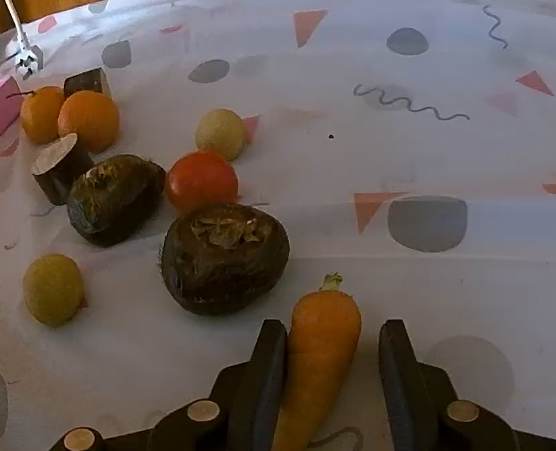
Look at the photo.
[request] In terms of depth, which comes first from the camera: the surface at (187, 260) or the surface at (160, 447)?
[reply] Closer: the surface at (160, 447)
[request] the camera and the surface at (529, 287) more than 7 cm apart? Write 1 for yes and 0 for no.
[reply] 1
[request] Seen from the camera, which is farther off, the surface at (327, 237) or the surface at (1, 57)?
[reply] the surface at (1, 57)
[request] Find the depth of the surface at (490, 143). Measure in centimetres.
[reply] Estimated at 18.4 cm.
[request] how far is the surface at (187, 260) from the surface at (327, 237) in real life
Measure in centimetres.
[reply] Around 5.4 cm, point to point.
